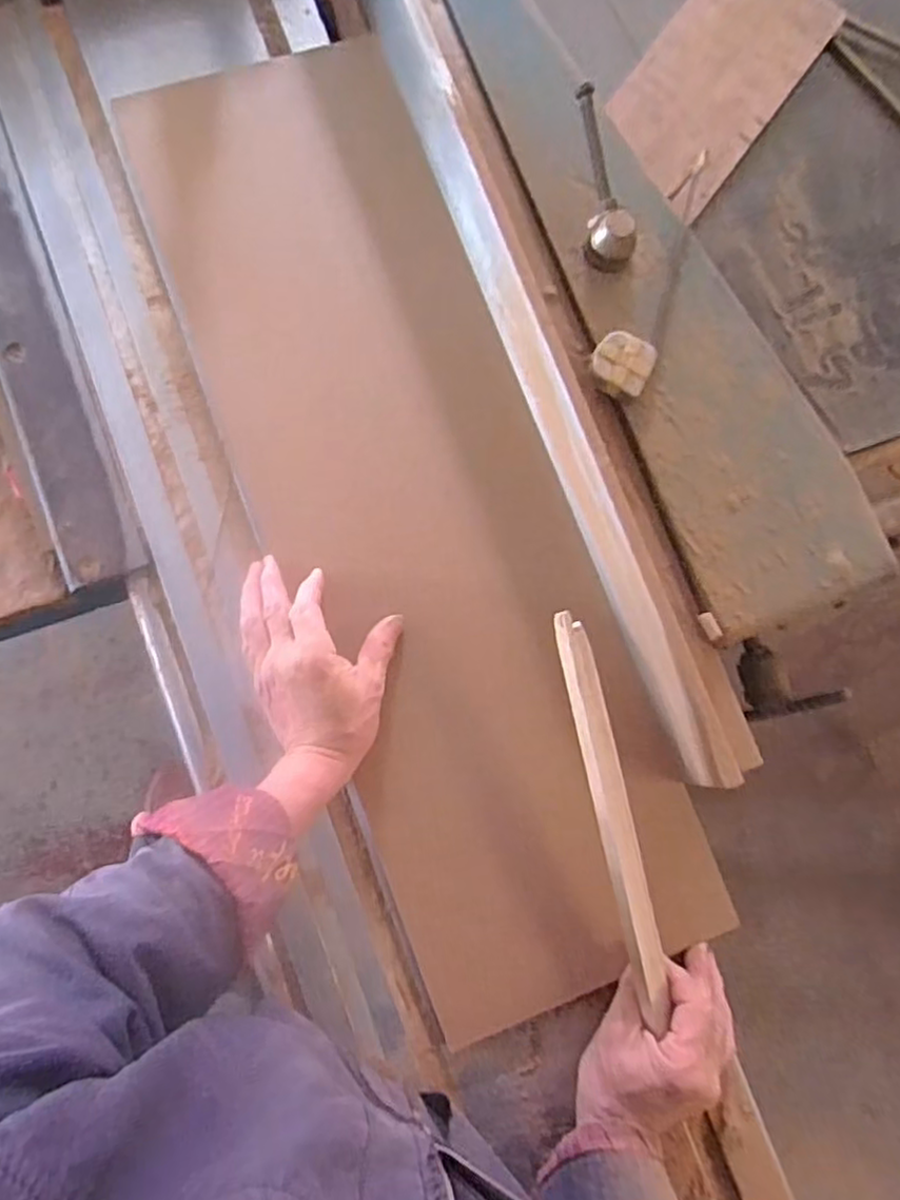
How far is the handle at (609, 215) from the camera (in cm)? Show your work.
Opposite edges: (590, 82), (599, 271)
Physical size: about 14.5 cm
Size in the image = sqrt((599 - 590)^2 + (271 - 82)^2) = 189 px
Focal length: about 700 px
Distance from the camera = focal length * physical size / size in the image = 700 * 14.5 / 189 = 53.7 cm
